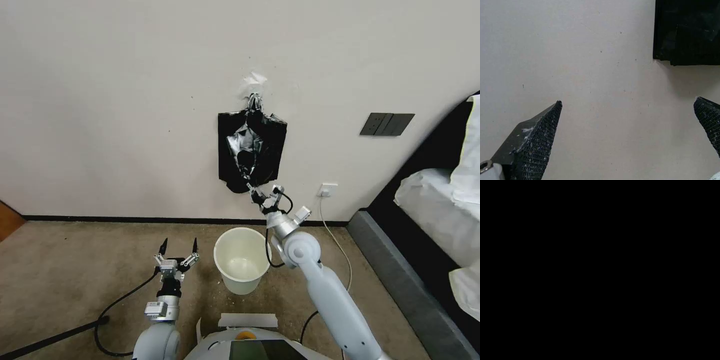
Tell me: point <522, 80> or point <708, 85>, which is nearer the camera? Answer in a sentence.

It looks like point <708, 85> is nearer.

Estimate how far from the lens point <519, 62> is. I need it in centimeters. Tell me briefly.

Approximately 55.2 cm.

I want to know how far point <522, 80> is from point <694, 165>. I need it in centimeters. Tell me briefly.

Around 61.6 cm, point to point.

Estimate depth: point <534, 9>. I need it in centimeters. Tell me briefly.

Somewhere near 51.6 cm.

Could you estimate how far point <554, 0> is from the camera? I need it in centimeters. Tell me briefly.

50.3 cm or so.

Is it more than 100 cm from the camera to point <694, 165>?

Nope.

